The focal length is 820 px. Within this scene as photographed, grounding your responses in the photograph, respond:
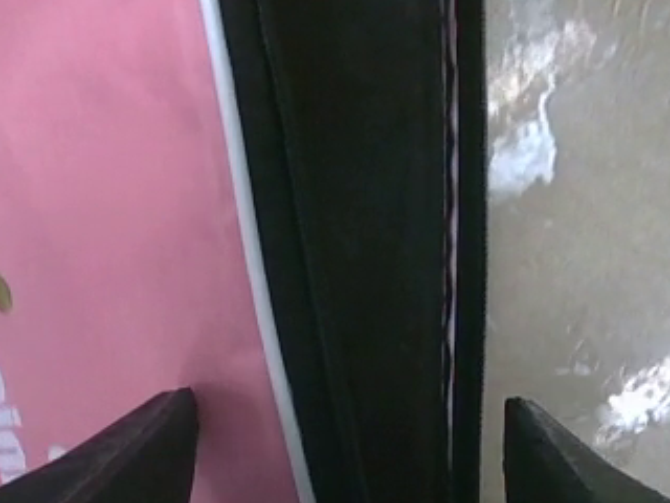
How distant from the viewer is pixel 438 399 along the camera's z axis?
20.0 cm

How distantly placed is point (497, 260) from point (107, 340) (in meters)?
0.10

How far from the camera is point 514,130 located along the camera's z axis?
0.674 ft

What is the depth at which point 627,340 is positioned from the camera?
199 millimetres

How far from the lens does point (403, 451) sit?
19.6 centimetres

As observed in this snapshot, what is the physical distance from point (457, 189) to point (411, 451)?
0.07 metres

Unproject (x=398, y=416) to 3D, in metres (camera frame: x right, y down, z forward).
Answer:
(0.016, 0.040, 0.197)

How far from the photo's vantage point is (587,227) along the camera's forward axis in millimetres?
201

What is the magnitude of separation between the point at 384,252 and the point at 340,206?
16mm

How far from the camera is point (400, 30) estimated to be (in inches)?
8.07

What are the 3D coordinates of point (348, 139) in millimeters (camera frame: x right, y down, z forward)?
(4, -28, 203)

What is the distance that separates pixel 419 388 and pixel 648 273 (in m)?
0.06

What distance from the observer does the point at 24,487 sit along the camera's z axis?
0.329ft

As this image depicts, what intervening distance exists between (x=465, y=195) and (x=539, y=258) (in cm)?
2.4

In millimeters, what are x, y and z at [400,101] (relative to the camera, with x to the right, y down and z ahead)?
(17, -37, 204)

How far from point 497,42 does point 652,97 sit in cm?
4.1

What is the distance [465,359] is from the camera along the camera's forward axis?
20.5 centimetres

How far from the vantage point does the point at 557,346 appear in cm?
20.2
